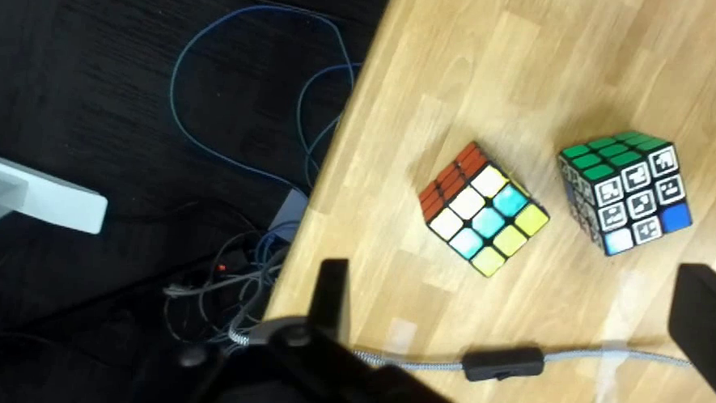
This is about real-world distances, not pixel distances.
The distance of pixel (504, 241) from pixel (535, 214) is about 0.025 m.
Pixel (593, 294) sits 0.426 m from the camera.
Between pixel (689, 178) and pixel (209, 329), the more distant from the lens is pixel (209, 329).
